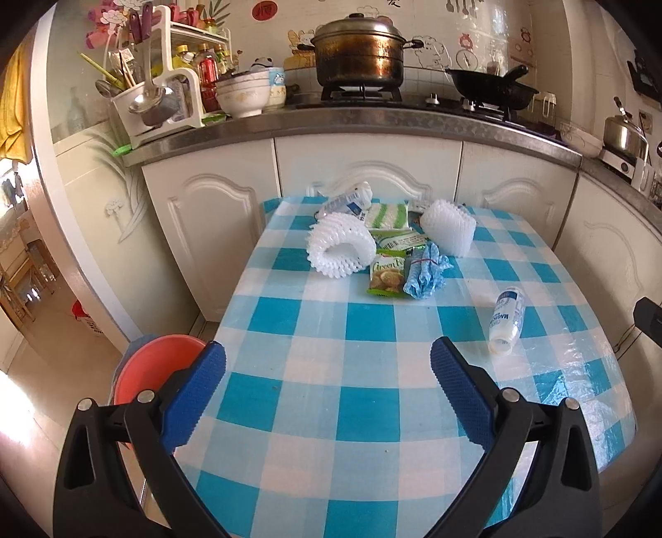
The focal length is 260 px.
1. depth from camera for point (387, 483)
6 in.
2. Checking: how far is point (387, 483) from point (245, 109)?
26 in.
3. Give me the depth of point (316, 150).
20 in.
